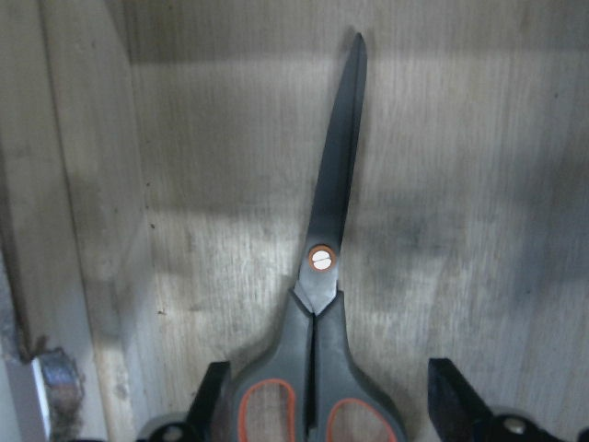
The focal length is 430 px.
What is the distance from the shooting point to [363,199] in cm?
16.6

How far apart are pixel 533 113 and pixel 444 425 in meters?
0.114

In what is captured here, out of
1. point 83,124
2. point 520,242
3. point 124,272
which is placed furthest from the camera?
point 520,242

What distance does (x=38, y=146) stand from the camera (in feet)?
0.373

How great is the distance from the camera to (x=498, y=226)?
0.169 meters

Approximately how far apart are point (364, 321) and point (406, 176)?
0.208ft

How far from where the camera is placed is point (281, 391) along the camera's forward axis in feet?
0.623

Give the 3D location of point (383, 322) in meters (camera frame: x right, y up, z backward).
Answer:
(0.037, -0.042, -0.181)

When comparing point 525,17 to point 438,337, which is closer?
point 525,17

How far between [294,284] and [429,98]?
0.088 m

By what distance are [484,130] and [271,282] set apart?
10.1 centimetres

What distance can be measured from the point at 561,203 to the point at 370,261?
3.06 inches

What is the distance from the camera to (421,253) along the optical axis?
0.172 meters

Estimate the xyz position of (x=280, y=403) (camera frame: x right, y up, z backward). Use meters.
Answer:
(-0.007, -0.081, -0.191)

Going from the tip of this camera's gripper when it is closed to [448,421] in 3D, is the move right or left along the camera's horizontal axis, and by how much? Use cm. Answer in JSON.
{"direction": "right", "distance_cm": 3.5}

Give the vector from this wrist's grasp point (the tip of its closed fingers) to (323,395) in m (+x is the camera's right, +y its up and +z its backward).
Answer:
(0.000, -0.016, -0.021)

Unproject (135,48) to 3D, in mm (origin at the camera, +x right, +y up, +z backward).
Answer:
(-57, 62, -151)

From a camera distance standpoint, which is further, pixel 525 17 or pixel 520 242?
pixel 520 242

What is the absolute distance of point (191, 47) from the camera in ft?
0.497

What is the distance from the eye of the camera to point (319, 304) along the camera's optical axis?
0.563 feet

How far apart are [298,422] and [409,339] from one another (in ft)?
0.199

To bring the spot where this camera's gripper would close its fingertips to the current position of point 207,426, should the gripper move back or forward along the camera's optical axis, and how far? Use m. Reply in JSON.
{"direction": "back", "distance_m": 0.047}

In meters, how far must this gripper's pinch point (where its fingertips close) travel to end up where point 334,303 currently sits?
0.029

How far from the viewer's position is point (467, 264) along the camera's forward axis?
0.568ft

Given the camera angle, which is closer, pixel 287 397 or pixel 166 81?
pixel 166 81

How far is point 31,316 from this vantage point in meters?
0.111

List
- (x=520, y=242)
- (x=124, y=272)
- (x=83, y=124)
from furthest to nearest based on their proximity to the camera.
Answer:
(x=520, y=242)
(x=124, y=272)
(x=83, y=124)
